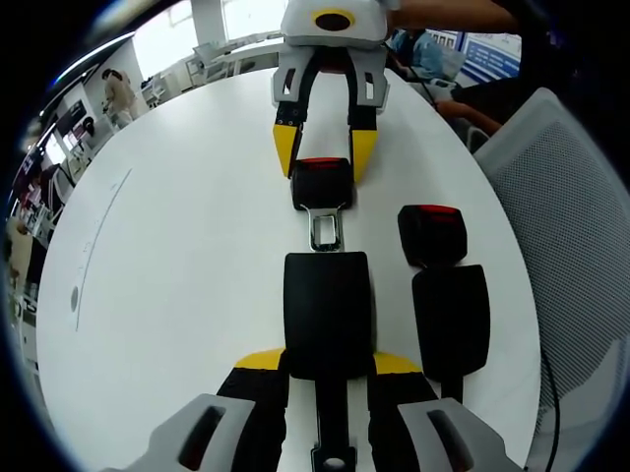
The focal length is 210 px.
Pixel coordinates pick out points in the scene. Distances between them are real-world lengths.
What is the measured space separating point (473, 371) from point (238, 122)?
0.402 metres

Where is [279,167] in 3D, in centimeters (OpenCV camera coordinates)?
(-4.7, -8.7, 20.4)

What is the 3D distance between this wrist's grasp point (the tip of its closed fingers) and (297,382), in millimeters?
37

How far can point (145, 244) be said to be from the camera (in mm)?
169

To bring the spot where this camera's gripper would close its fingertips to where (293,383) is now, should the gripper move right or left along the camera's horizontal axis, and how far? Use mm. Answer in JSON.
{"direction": "left", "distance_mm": 24}

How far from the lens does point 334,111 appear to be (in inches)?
10.19

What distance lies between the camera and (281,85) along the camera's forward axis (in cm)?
13.7

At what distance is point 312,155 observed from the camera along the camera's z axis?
0.691 feet

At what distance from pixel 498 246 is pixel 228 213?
272 mm

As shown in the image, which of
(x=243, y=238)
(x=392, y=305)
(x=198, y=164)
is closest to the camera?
(x=392, y=305)

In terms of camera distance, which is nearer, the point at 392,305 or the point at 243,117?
the point at 392,305

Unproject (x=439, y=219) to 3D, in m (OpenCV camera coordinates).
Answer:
(0.085, -0.023, 0.136)

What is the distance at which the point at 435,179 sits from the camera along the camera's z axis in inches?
7.68

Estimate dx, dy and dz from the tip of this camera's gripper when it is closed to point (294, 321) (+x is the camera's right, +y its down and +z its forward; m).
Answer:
(-0.019, -0.021, -0.011)

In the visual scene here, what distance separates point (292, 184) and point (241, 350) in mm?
137

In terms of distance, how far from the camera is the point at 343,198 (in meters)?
0.168

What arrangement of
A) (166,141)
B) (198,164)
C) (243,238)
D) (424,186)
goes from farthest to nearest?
(166,141) > (198,164) > (424,186) > (243,238)

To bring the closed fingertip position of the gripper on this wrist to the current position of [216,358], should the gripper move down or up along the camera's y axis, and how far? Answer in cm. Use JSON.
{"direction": "down", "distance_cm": 2.2}

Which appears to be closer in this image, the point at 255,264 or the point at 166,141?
the point at 255,264

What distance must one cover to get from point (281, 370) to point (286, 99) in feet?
0.645

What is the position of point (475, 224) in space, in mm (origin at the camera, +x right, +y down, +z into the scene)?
(155, -26, 170)

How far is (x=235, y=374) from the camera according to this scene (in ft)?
0.245

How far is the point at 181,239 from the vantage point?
0.557ft

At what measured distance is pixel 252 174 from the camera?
0.201 metres

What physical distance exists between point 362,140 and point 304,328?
0.496 ft

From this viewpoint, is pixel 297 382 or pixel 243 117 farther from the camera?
pixel 243 117

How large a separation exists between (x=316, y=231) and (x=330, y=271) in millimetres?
56
